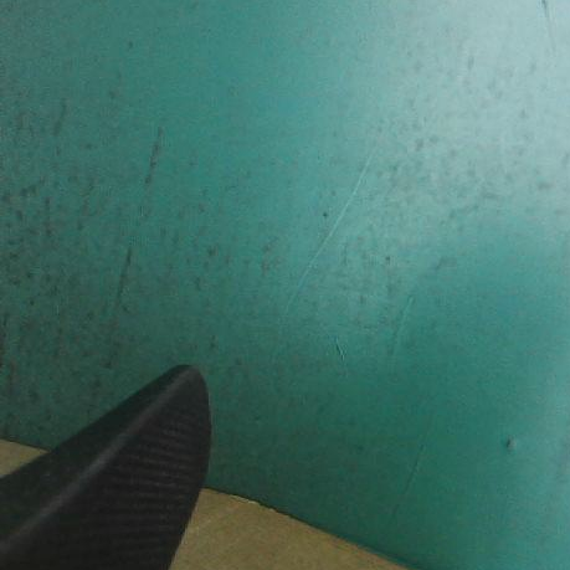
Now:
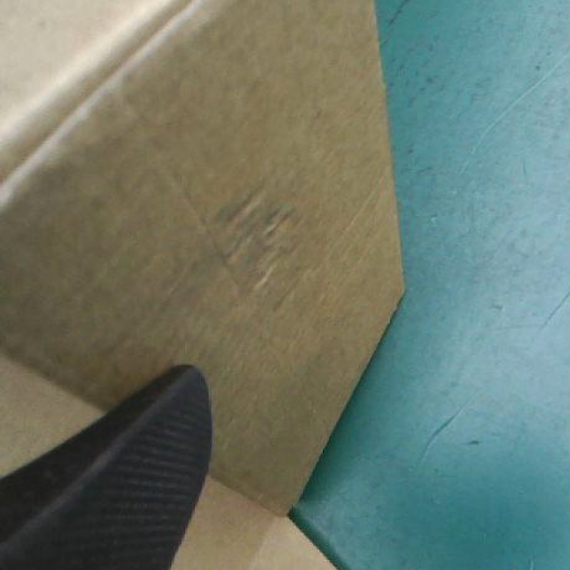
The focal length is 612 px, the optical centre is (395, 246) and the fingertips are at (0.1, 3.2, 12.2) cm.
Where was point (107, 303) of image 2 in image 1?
out of view
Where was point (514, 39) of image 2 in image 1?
[292, 181]
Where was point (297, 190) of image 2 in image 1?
out of view
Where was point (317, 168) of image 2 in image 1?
out of view
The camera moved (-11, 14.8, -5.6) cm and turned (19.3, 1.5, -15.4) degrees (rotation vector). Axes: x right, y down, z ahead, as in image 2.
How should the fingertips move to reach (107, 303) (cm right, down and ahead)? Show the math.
In image 1: out of view, so can't triangulate
Depth ≈ 9.5 cm
Right of the camera = (x - centre x) * depth / focal length = (107 - 395) * 9.5 / 612 = -4.5 cm
Down from the camera = (y - centre y) * depth / focal length = (303 - 246) * 9.5 / 612 = 0.9 cm
From the fingertips = (right, down, depth) - fingertips = (-4.5, 0.9, 9.5) - (0.1, 3.2, 12.2) = (-4.6, -2.3, -2.7) cm
Would the fingertips close on that exact spot? no
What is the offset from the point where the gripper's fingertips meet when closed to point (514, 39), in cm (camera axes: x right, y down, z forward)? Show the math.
In image 1: (292, 181)
Lens distortion: small
Corrected for the turn = (292, 181) rotated by (-19.3, -1.5, 15.4) degrees = (267, 359)
Disparity in y = 359 - 39 = 320 px
Pixels from centre = 359 - 246 = 113 px
Depth = (focal length * move down - pixels from centre * move ahead) / disparity = (612 * 14.8 - 113 * (-5.6)) / 320 = (9057.6 - (-632.8)) / 320 = 9690.4 / 320 = 30.3 cm
Right of the camera = (x - centre x) * depth / focal length = (514 - 395) * 30.3 / 612 = 5.9 cm
Down from the camera = (y - centre y) * depth / focal length = (39 - 246) * 30.3 / 612 = -10.2 cm
From the fingertips = (right, down, depth) - fingertips = (5.9, -10.2, 30.3) - (0.1, 3.2, 12.2) = (5.8, -13.4, 18.1) cm
Would the fingertips close on that exact spot? no
